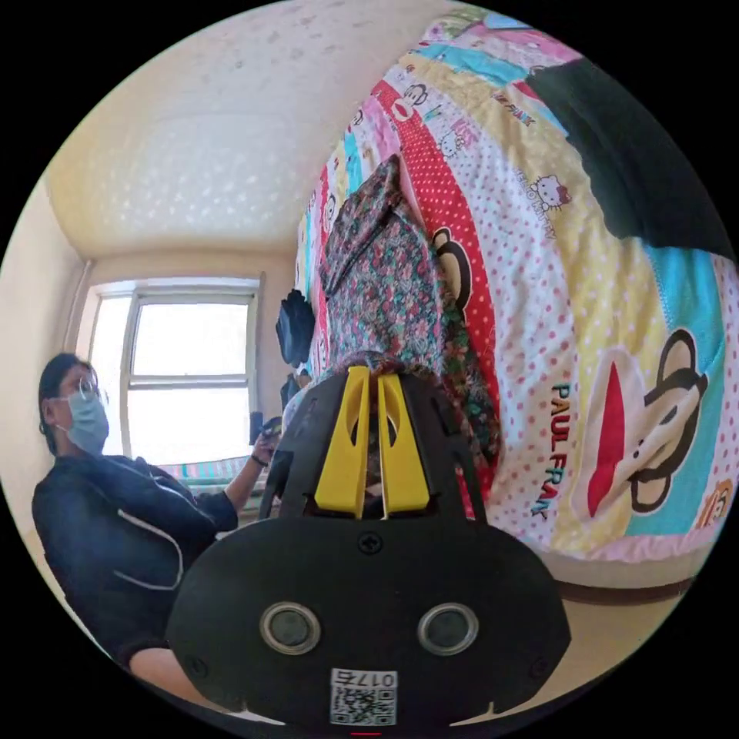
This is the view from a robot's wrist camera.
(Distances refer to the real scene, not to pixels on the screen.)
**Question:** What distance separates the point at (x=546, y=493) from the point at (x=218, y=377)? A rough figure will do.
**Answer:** 7 ft

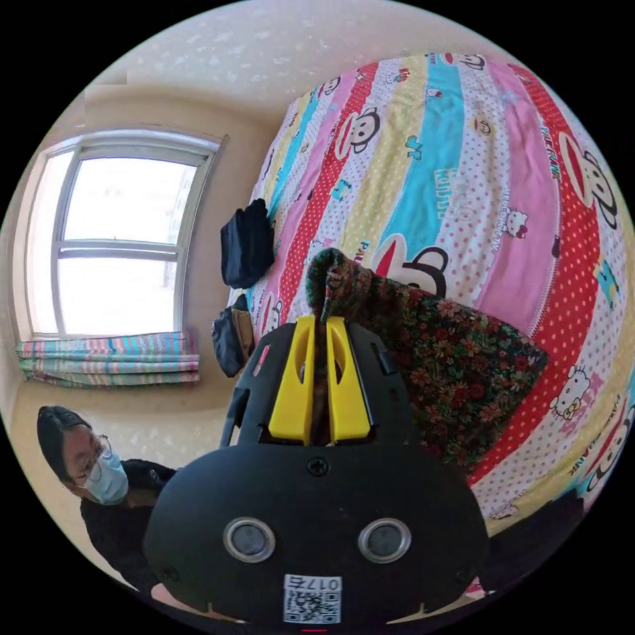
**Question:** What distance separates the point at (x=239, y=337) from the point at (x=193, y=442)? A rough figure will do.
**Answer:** 3 ft

